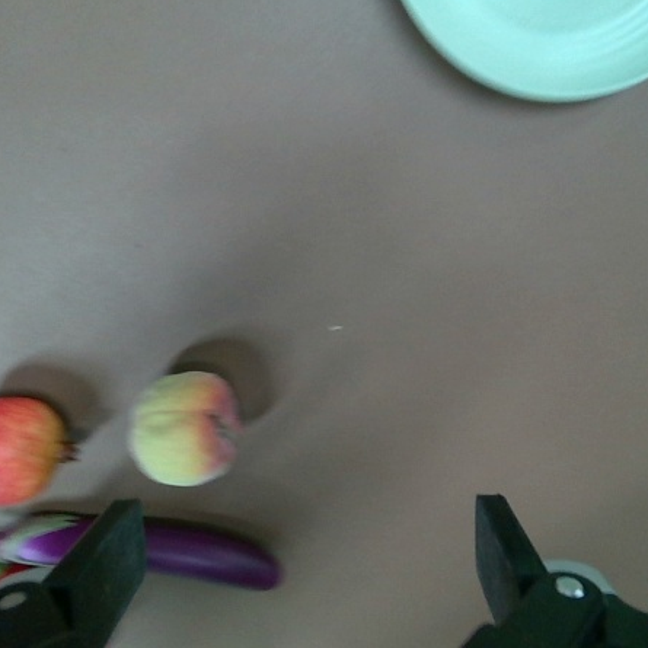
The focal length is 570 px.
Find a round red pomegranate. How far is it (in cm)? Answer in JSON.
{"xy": [2, 450], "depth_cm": 37.1}
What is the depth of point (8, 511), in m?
0.470
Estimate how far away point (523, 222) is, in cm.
38.7
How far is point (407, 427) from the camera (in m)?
0.453
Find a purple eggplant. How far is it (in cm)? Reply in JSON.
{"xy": [187, 549], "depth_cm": 46.5}
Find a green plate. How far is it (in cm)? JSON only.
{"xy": [549, 25], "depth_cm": 33.2}
